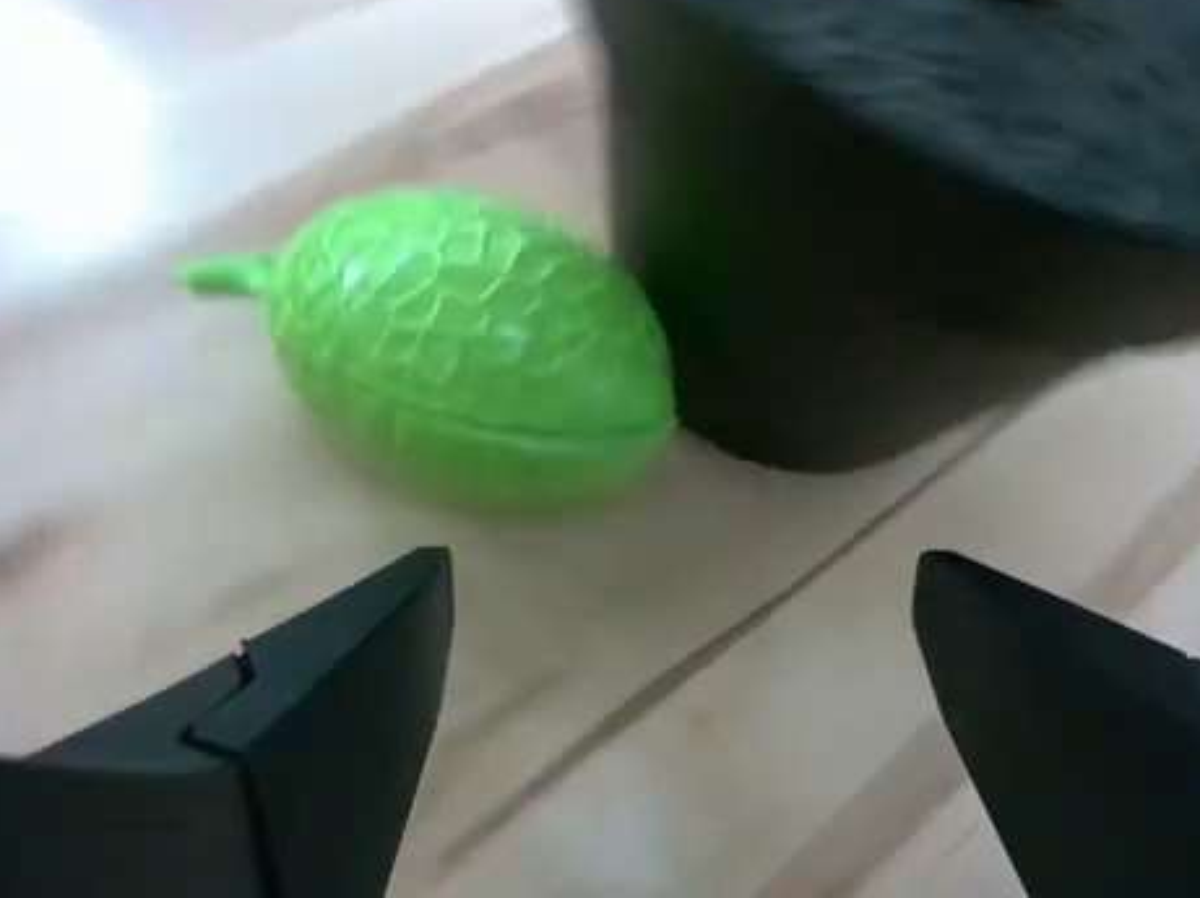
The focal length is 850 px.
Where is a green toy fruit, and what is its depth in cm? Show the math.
Location: (467, 352)
Edge pixels: (342, 437), (555, 223)
Apparent size = √((555 − 342)² + (437 − 223)²) = 302 px
Physical size ≈ 5.4 cm
Distance = focal length × physical size ÷ apparent size = 850 × 5.4 ÷ 302 = 15.2 cm
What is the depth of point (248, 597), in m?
0.15
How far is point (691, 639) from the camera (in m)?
0.16
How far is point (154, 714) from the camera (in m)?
0.06
